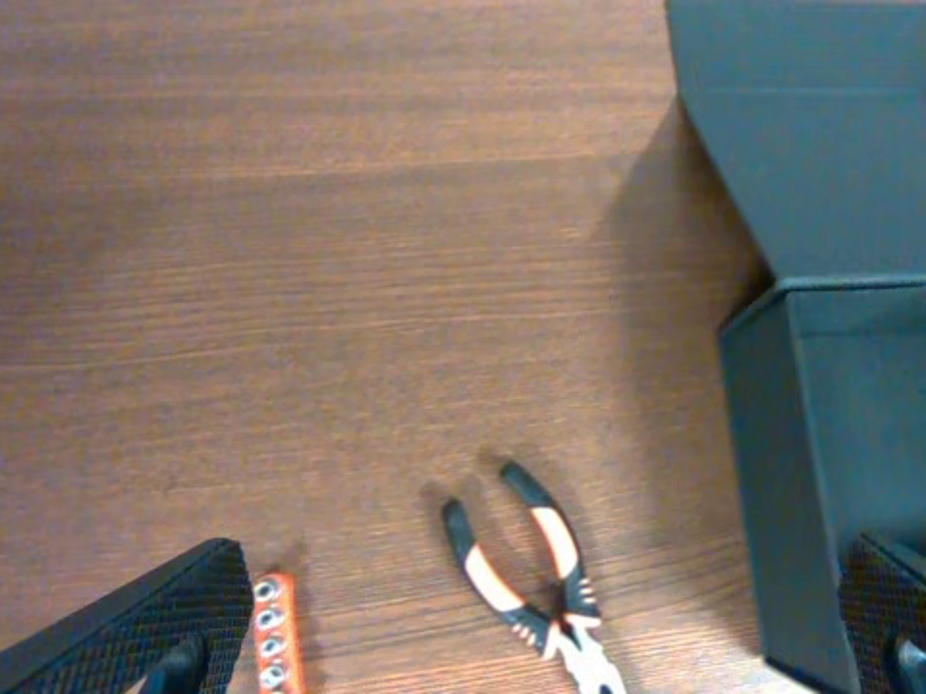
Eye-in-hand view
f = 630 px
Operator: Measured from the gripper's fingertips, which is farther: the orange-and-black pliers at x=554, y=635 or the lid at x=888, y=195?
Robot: The lid.
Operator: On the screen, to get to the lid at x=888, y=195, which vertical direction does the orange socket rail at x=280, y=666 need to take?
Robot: Up.
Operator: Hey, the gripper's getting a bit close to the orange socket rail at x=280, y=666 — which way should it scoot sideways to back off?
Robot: Right.
